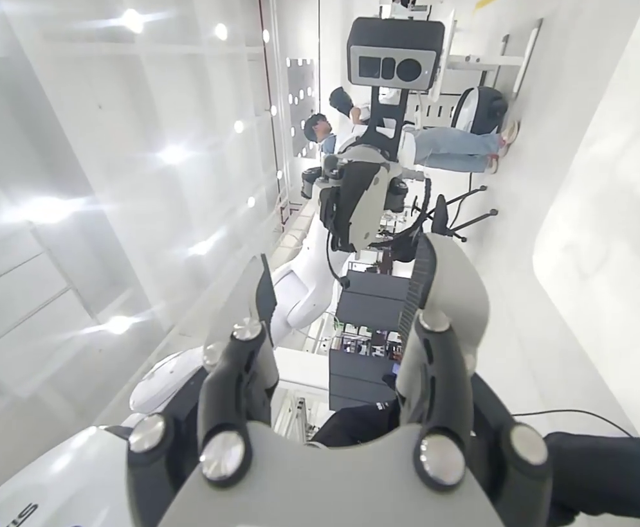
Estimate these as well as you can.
Q: Work out whether point (x=67, y=29) or point (x=527, y=315) is the more distant one.
A: Point (x=67, y=29)
Q: Give me the depth of point (x=446, y=405). (Unit: feet)
A: 0.2 feet
Q: Estimate how far point (x=446, y=405) lies from point (x=554, y=105) in the physical scene. (Unit: feet)
A: 7.4 feet
Q: Checking: how far is point (x=57, y=418) from my camera right now, in feet?
A: 11.6 feet
Q: What distance is there between point (x=66, y=67) and point (x=527, y=315), in feet?
A: 15.9 feet
